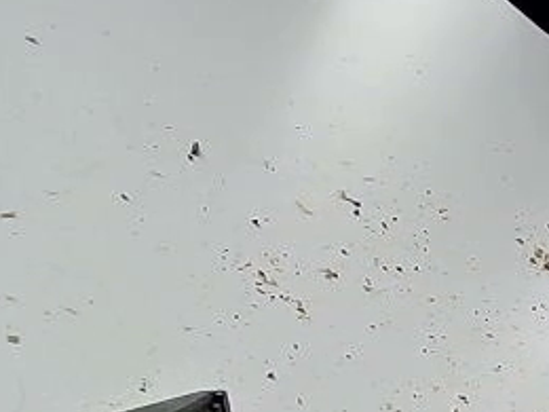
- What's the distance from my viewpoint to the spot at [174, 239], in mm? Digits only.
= 134
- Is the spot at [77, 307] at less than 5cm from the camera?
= no
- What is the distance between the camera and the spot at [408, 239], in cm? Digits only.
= 17.4
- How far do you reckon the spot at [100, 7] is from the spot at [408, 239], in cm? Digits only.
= 10.2
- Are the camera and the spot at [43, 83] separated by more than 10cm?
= yes
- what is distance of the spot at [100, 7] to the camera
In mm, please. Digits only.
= 199
